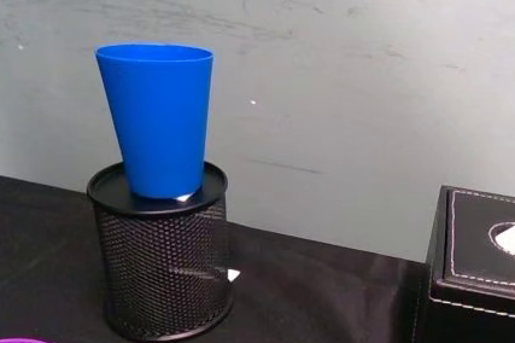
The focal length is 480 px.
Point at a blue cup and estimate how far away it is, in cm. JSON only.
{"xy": [157, 83], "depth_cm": 24.5}
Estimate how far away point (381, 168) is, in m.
0.674
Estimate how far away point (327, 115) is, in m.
0.662
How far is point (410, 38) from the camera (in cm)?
58.8
